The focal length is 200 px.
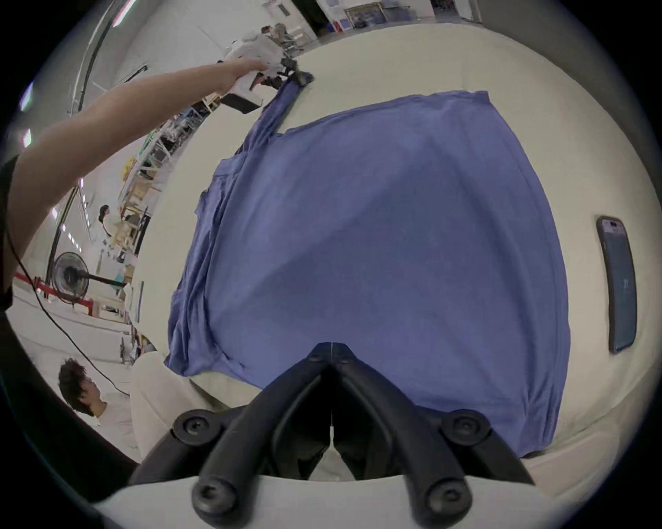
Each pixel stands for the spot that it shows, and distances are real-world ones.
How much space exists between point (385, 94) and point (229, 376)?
1.653 feet

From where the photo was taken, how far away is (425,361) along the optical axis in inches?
5.56

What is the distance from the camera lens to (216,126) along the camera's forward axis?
2.182 ft

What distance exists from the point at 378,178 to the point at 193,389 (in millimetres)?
452

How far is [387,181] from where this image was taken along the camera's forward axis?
0.645 feet

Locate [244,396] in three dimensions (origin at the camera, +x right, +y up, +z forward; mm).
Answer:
(-113, -172, 202)

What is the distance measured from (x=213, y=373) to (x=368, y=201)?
32.0 cm

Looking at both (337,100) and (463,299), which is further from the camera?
(337,100)

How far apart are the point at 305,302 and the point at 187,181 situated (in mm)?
700

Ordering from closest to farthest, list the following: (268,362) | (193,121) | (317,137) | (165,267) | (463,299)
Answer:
(463,299)
(268,362)
(317,137)
(165,267)
(193,121)

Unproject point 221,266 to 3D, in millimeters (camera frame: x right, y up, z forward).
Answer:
(-170, -2, 275)

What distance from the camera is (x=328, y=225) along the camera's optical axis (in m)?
0.210

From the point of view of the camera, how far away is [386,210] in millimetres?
190

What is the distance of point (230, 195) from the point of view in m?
0.325

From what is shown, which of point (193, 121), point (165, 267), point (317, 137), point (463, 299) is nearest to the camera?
point (463, 299)

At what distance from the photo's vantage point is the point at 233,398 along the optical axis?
0.682ft

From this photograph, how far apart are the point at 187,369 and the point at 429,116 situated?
1.849ft

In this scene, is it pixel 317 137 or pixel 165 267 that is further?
pixel 165 267

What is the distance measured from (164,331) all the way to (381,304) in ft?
1.661

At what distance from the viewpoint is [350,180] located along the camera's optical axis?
217 mm

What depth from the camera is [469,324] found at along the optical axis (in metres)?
0.134

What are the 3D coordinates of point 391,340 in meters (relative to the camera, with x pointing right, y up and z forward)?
(0.052, -0.065, 0.156)

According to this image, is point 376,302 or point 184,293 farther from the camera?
point 184,293
